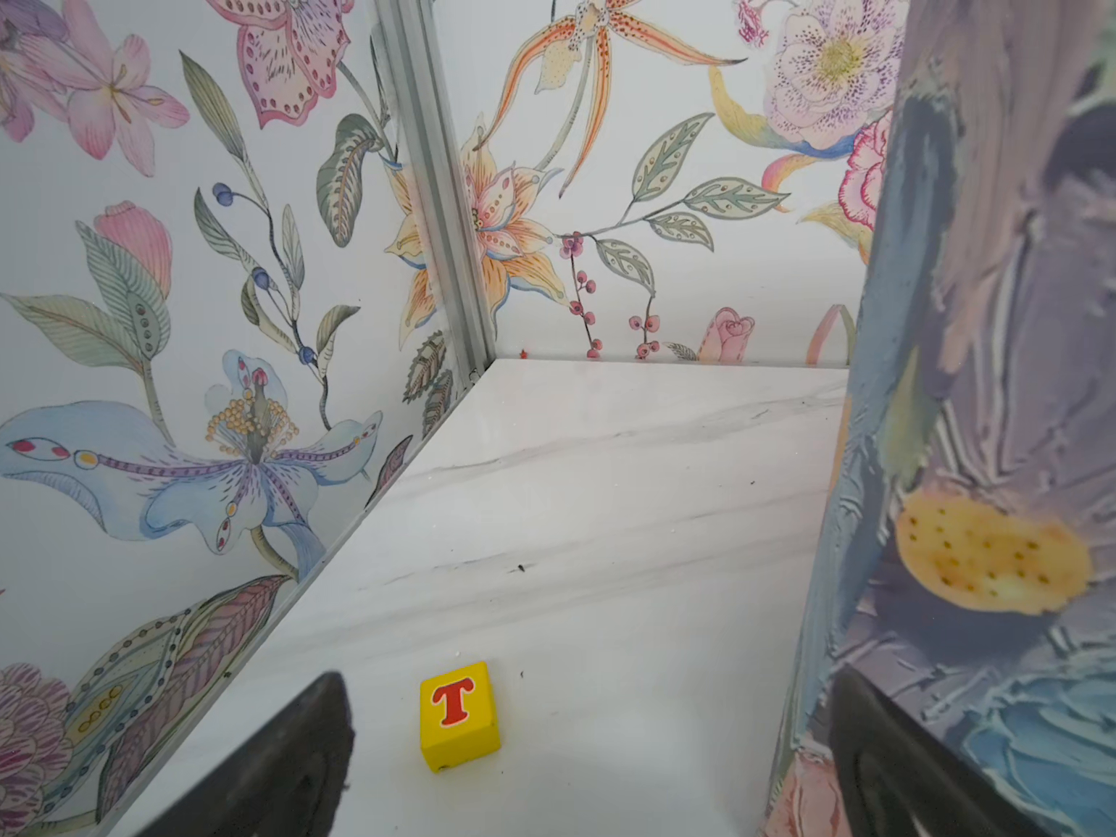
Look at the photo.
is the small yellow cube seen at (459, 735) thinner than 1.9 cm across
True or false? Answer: false
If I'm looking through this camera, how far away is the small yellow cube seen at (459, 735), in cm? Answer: 19.7 cm
